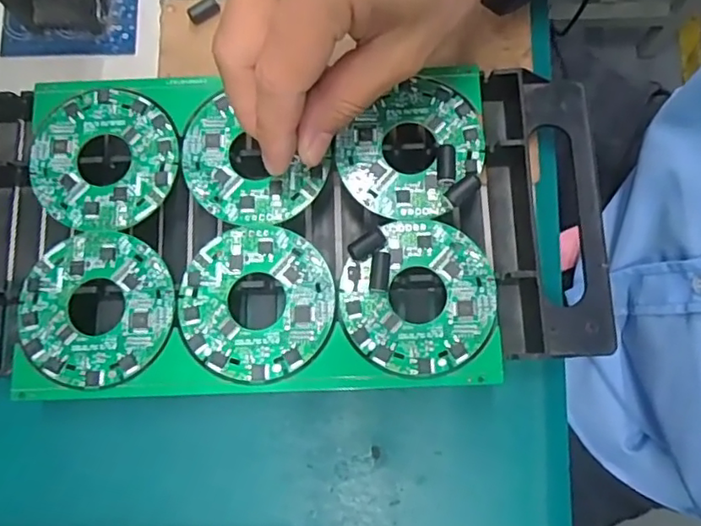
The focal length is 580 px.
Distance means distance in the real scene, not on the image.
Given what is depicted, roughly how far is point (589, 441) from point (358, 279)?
0.306m

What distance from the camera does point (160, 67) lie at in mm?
321

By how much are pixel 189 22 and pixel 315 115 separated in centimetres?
13.6

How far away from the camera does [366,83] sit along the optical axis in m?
0.231

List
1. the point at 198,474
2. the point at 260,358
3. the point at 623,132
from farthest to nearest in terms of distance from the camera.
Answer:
the point at 623,132, the point at 198,474, the point at 260,358

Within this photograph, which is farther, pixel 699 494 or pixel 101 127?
pixel 699 494

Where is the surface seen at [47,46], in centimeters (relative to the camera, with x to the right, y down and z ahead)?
(-16.8, -12.0, 32.4)

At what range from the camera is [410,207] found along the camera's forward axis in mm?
267

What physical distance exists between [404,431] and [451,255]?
90mm

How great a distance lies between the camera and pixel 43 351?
0.258m

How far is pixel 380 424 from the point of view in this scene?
0.286 m

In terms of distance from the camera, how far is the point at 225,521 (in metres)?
0.280

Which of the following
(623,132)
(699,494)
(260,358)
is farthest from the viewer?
(623,132)

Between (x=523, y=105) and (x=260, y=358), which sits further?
(x=523, y=105)

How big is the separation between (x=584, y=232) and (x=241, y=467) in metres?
0.201

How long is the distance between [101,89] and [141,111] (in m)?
0.023

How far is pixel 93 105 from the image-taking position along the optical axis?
0.279 meters

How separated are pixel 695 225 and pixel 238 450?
0.946 feet

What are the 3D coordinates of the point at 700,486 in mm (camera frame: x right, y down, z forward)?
(203, 129, 336)

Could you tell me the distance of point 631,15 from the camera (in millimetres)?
980

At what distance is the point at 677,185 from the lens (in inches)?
13.89

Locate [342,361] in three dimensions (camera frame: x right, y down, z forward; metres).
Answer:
(-0.003, 0.043, 0.255)

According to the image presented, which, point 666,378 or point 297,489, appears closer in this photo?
point 297,489
